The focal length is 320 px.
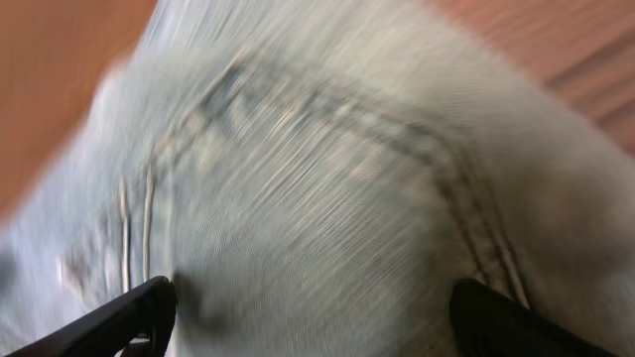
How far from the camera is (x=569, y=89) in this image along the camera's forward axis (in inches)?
3.44

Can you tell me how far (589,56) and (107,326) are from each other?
13.4 cm

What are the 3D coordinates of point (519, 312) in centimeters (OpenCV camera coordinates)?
(4.4, 2.9, 6.9)

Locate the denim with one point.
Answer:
(317,178)

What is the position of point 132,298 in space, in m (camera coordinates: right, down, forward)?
(-0.043, 0.029, 0.075)

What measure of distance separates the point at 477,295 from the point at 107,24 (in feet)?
0.63

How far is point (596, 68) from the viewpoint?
0.09 m

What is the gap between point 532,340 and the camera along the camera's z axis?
0.06 m

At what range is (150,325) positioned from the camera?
8.3 cm

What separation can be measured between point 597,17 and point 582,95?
2.1 centimetres

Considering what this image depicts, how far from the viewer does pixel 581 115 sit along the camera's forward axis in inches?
3.40

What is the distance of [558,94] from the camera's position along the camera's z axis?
3.47 inches

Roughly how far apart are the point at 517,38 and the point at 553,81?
0.052ft

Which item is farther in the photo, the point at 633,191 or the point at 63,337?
the point at 633,191

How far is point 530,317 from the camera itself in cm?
6.7

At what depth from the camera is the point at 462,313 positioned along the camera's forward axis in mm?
90

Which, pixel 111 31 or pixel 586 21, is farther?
pixel 111 31

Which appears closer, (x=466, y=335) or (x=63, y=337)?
(x=63, y=337)
